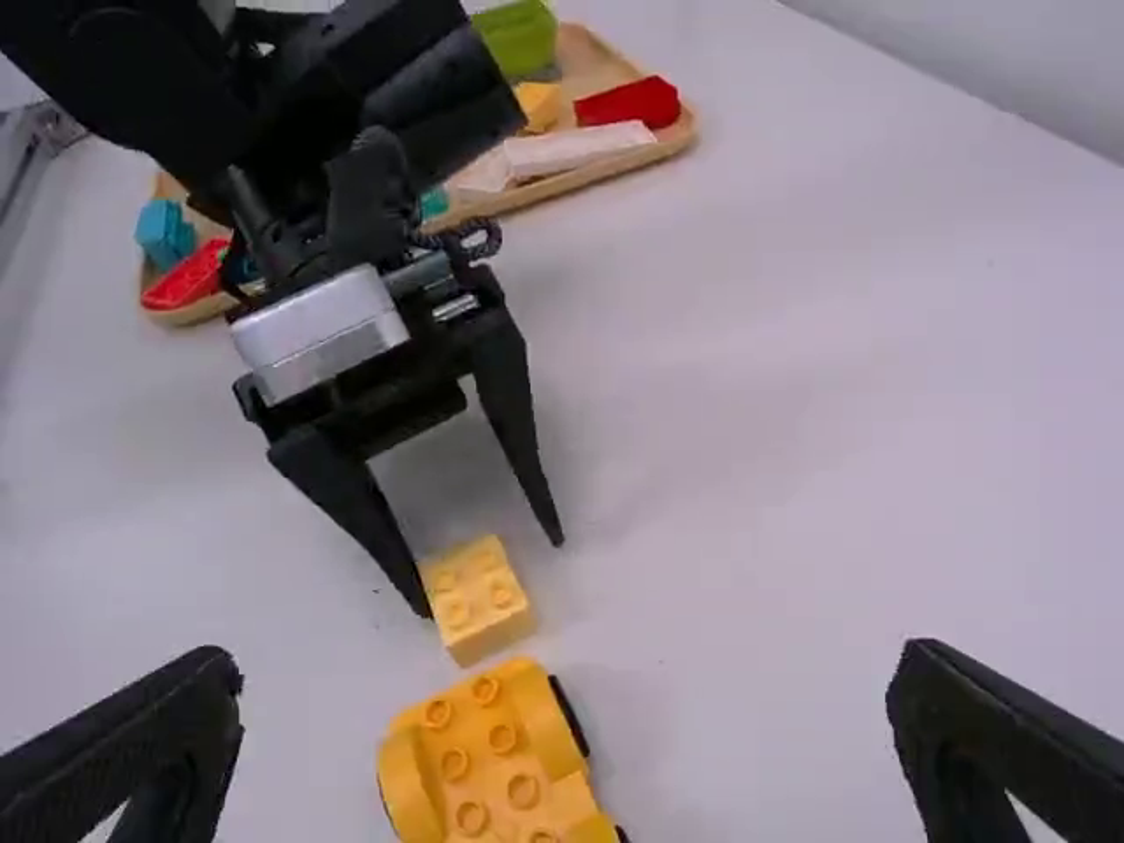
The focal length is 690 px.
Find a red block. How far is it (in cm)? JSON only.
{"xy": [650, 100], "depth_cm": 46.7}
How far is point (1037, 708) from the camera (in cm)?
7.0
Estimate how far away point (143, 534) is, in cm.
31.4
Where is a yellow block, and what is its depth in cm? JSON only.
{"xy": [478, 598], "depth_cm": 24.5}
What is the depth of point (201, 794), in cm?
8.6
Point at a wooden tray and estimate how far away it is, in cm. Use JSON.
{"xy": [590, 65], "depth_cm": 56.9}
